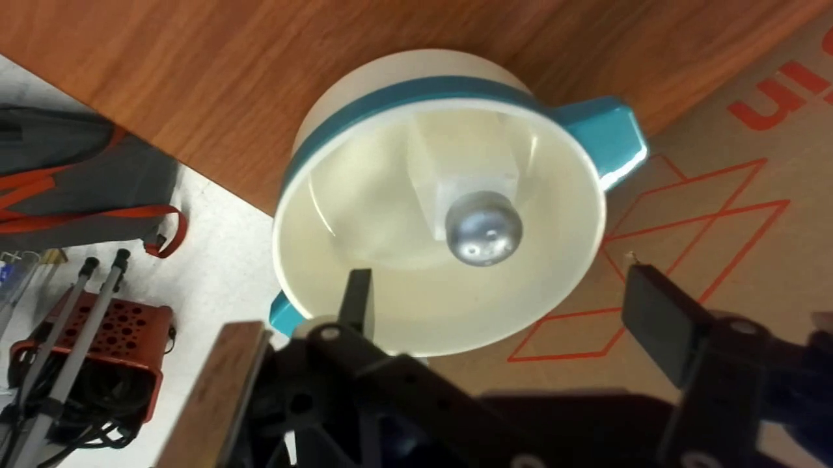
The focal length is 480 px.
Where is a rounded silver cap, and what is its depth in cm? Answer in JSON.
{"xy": [484, 226], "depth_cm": 15.1}
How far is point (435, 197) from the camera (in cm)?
16.4
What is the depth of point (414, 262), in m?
0.25
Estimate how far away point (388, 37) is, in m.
0.18
